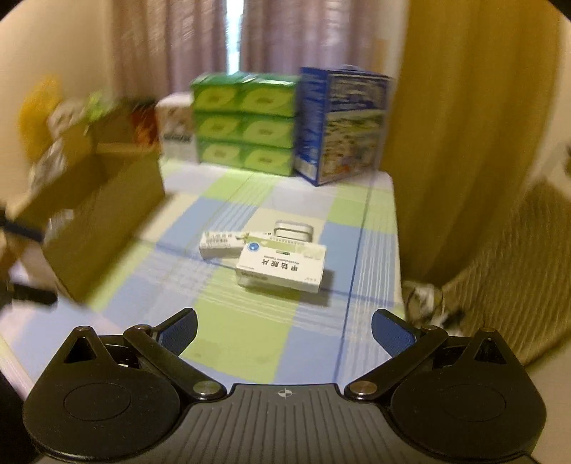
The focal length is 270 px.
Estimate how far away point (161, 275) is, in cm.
42.1
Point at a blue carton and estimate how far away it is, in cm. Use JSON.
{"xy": [342, 104], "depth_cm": 51.2}
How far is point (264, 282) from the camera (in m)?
0.385
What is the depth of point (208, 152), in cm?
66.9
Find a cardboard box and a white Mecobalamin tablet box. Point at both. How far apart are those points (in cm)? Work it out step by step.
Cardboard box: pixel (111, 187), depth: about 39.3 cm
White Mecobalamin tablet box: pixel (274, 260), depth: about 38.8 cm
Difference across the image: about 31.8 cm
Depth difference = 39.3 - 38.8 = 0.5 cm
Total distance = sqrt(difference across the image^2 + depth difference^2) = sqrt(31.8^2 + 0.5^2) = 31.8 cm
